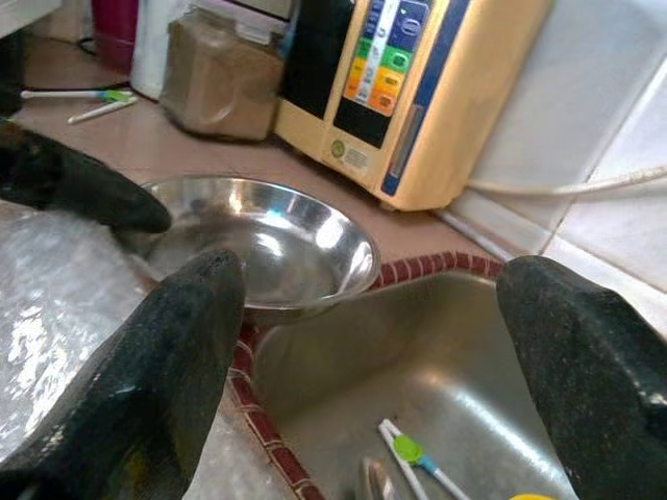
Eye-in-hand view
What's the spatial distance between the surface at (233, 197) and the surface at (428, 428) (centimetres)? -> 28.4 cm
What's the spatial distance between the surface at (55, 197) and the surface at (239, 357) (centimetres)? -> 11.2 cm
What's the spatial distance between the surface at (221, 28) and the surface at (177, 258) (centimetres)? -> 29.1 cm
Next: the surface at (299, 113) or the surface at (233, 197), which is closer to the camera? -> The surface at (233, 197)
What's the range from the camera to the surface at (221, 28) (centimetres)? -> 42.7 cm
Figure out the depth difference between the surface at (428, 428) and the closer surface at (55, 197)
[centimetres] -> 21.4 cm
Estimate the distance between the camera and the surface at (239, 357). [centimetres] -> 21.0 cm
From the camera's point of view, is the surface at (177, 258) more than 10 cm away? (yes/no) -> Yes
